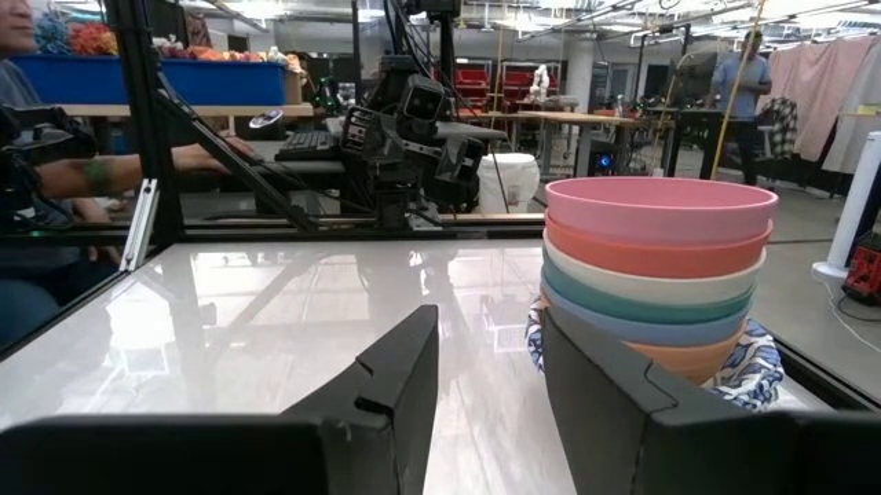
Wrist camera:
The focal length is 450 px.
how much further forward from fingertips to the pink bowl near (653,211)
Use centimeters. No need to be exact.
Around 15 cm

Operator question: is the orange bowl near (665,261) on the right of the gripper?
Yes

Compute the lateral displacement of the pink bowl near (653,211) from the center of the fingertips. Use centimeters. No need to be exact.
Right 11 cm

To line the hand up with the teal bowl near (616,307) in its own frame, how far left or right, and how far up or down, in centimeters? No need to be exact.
Right 9 cm, down 7 cm

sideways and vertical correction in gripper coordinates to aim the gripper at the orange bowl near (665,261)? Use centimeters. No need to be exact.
Right 12 cm, down 4 cm

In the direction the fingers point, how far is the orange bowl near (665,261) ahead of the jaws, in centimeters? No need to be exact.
Around 14 cm

